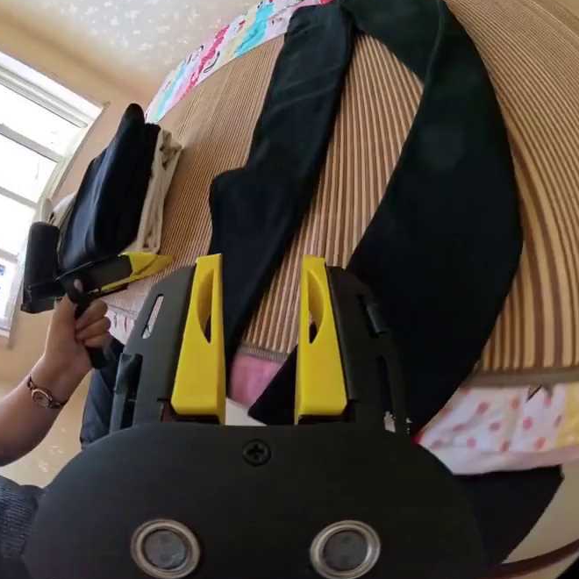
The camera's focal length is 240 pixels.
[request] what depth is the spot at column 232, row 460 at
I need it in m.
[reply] 0.046 metres, roughly.
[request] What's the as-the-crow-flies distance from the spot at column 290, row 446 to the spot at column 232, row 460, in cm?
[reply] My estimate is 1.3 centimetres.
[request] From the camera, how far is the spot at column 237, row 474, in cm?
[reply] About 4.4 centimetres.
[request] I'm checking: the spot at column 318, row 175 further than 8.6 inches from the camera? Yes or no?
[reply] No
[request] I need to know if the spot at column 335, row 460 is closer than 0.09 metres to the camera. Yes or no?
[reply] Yes
